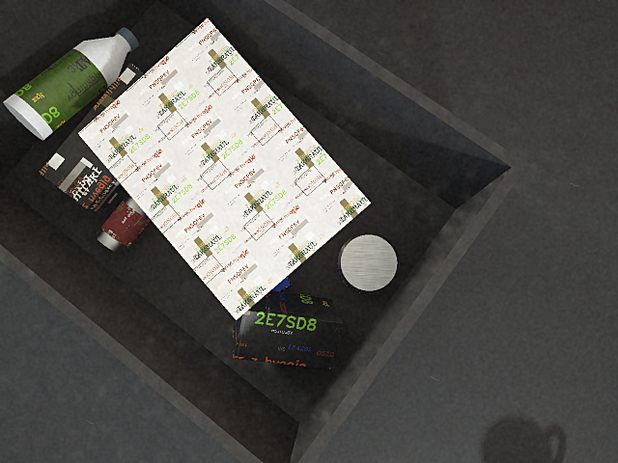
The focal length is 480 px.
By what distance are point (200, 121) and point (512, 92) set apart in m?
0.467

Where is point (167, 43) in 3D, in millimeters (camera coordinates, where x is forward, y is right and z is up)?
(757, -223, 296)

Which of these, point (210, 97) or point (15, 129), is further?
point (15, 129)

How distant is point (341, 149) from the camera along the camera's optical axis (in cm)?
71.8

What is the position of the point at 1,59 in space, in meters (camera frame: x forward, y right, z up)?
(0.603, -0.387, 0.217)

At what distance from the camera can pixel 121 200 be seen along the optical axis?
722mm

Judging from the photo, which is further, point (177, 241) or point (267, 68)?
point (267, 68)

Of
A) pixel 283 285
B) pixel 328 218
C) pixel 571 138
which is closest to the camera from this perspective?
pixel 328 218

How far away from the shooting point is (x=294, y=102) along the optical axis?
0.733 meters

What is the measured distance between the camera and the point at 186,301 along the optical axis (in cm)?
69.5

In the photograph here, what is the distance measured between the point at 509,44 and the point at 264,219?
481mm

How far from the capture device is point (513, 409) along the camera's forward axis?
2.150 feet

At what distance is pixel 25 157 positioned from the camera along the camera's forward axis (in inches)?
29.11

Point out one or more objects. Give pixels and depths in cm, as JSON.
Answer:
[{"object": "can", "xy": [368, 263], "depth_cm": 65.6}, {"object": "bottle", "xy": [123, 226], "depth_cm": 66.9}, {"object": "box", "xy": [289, 331], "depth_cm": 58.2}]

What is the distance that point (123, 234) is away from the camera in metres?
0.671

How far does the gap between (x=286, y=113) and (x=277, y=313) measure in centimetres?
23.9

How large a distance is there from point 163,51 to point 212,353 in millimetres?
472

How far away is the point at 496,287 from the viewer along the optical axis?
681 millimetres
